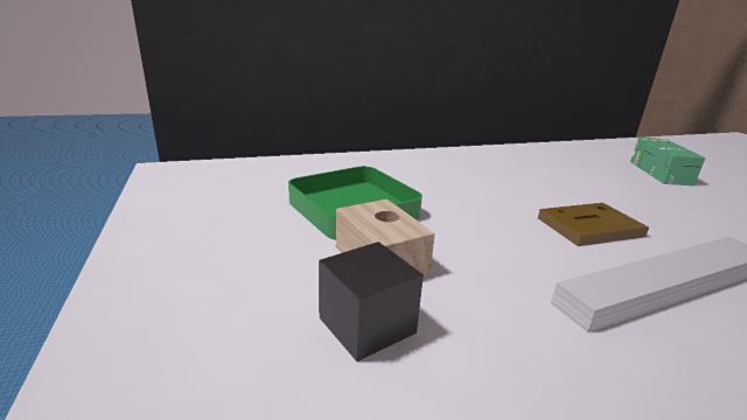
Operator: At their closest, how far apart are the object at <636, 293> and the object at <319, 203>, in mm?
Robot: 155 millimeters
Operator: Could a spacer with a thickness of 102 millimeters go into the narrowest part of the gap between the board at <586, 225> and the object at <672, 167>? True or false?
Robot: true
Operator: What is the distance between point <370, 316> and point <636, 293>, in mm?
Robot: 194 millimeters
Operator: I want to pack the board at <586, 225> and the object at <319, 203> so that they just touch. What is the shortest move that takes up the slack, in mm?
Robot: 124 millimeters
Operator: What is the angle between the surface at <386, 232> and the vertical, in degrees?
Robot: 90°
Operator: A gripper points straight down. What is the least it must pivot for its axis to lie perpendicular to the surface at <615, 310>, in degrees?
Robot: 89°
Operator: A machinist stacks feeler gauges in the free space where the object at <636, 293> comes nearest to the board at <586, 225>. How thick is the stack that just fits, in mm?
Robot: 47 millimeters
